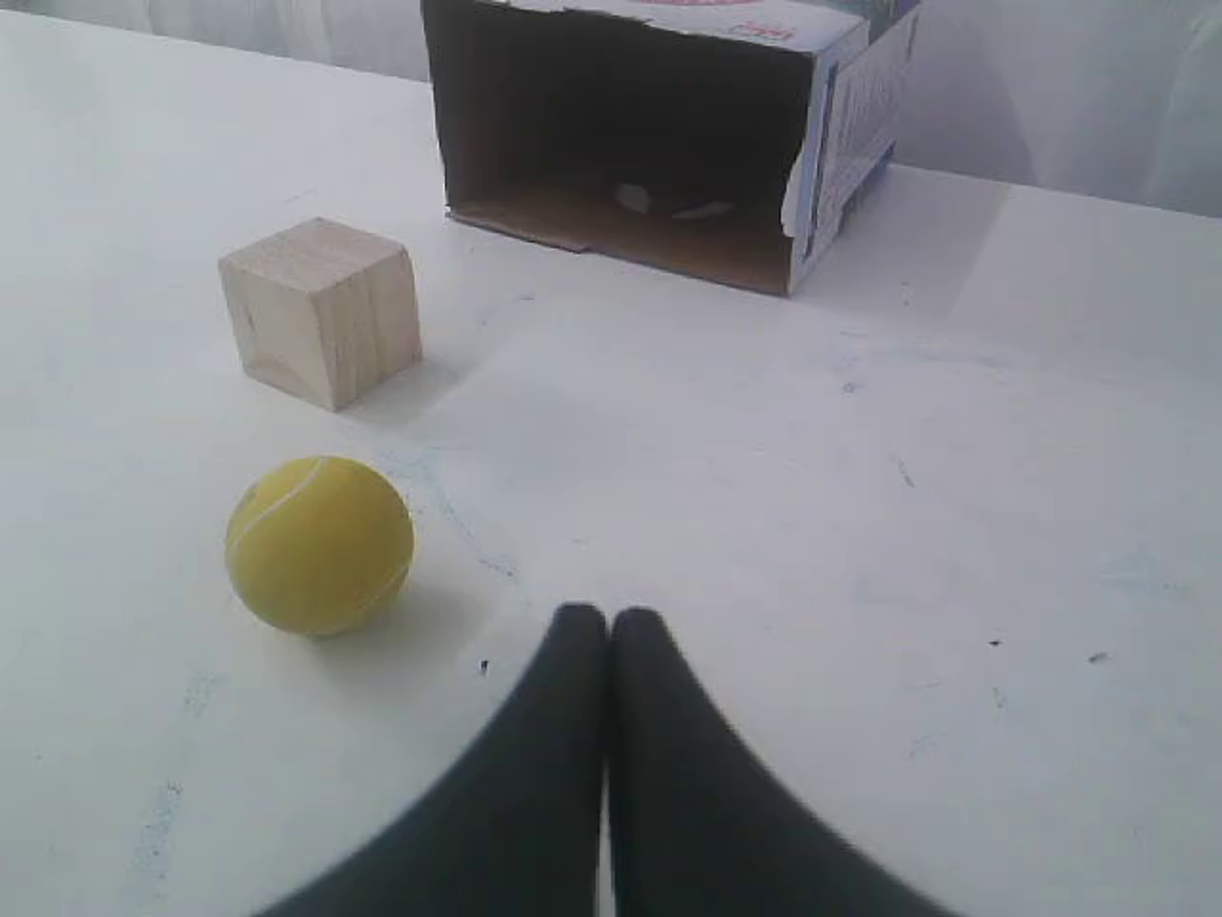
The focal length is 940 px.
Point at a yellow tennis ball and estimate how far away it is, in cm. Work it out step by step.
Position in the image: (319, 545)
Opposite edges: (253, 612), (387, 479)
Size in the image = sqrt((387 - 253)^2 + (612 - 479)^2) = 189 px
Real size ≈ 6.0 cm
Distance = focal length * real size / size in the image = 940 * 6.0 / 189 = 29.8 cm
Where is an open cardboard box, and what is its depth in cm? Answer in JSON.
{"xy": [659, 115], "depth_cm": 72.4}
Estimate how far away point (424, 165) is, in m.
0.700
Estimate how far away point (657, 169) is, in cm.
68.7
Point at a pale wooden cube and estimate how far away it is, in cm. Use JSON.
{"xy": [321, 310], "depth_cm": 41.6}
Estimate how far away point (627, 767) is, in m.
0.082
